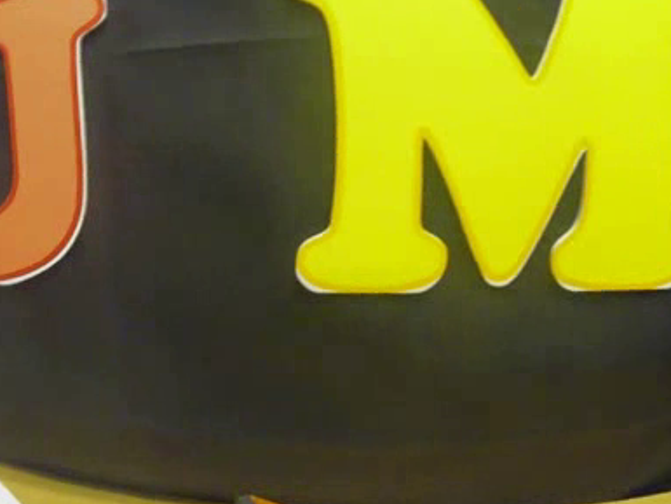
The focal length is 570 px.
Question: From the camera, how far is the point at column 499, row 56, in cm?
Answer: About 41.2 centimetres.

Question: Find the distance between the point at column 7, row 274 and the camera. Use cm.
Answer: 46.2 centimetres.

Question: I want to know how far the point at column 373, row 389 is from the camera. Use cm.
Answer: About 50.4 centimetres from the camera.

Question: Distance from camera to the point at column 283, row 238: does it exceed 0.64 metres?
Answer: No

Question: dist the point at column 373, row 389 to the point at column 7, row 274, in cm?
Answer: I'd say 37.0 centimetres.

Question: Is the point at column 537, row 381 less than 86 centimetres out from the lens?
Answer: Yes

